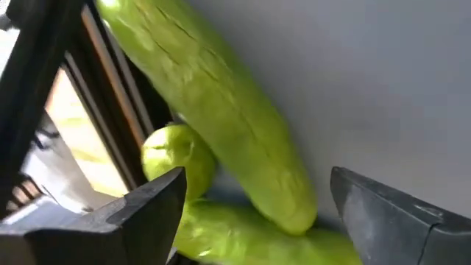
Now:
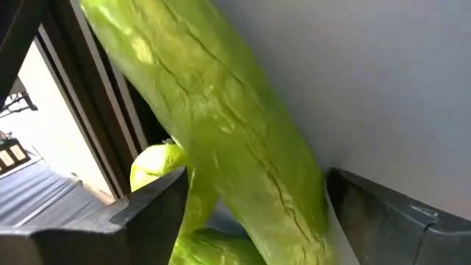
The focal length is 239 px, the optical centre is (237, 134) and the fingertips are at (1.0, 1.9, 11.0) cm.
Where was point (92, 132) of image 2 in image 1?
[104, 126]
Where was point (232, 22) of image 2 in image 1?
[203, 15]
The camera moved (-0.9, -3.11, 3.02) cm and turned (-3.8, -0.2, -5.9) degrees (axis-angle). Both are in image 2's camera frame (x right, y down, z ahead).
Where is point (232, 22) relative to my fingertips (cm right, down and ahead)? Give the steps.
Match in image 1: (203, 15)
Lens distortion: small
Corrected for the turn = (203, 15) rotated by (3.8, 0.2, 5.9) degrees = (216, -8)
Disparity in y = -8 - 22 = -30 px
Pixels from centre = -8 - 134 = -142 px
Depth = (focal length * move down - pixels from centre * move ahead) / disparity = (239 * (-3.11) - (-142) * 3.02) / (-30) = (-743.29 - (-428.84)) / (-30) = -314.45 / (-30) = 10.5 cm
Right of the camera = (x - centre x) * depth / focal length = (232 - 237) * 10.5 / 239 = -0.2 cm
Down from the camera = (y - centre y) * depth / focal length = (22 - 134) * 10.5 / 239 = -4.9 cm
From the fingertips = (right, down, depth) - fingertips = (-0.2, -4.9, 10.5) - (1.0, 1.9, 11.0) = (-1.2, -6.8, -0.5) cm
Between the fingers? no
